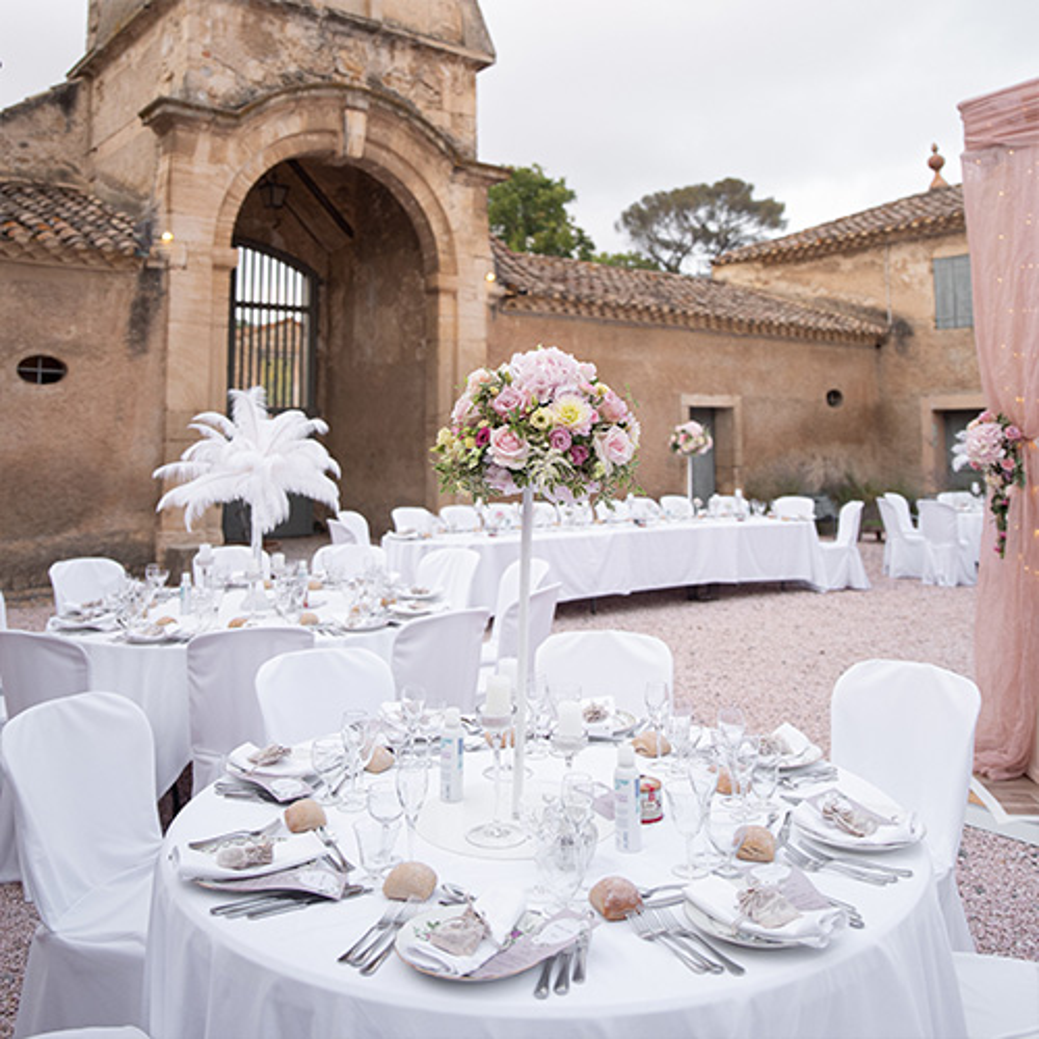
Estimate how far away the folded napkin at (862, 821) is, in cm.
181.8
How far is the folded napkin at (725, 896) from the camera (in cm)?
146.4
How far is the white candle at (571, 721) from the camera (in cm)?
213.8
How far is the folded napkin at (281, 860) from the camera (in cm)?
163.7
